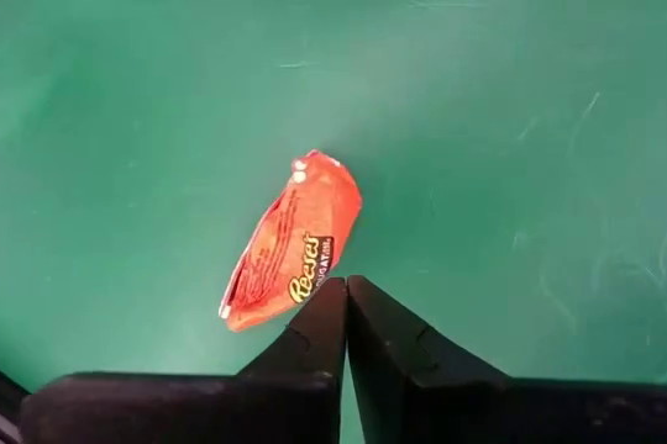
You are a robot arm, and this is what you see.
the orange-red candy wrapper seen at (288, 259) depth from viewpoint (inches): 6.0
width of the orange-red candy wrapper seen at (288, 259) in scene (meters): 0.032
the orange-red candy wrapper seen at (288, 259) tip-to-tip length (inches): 2.8
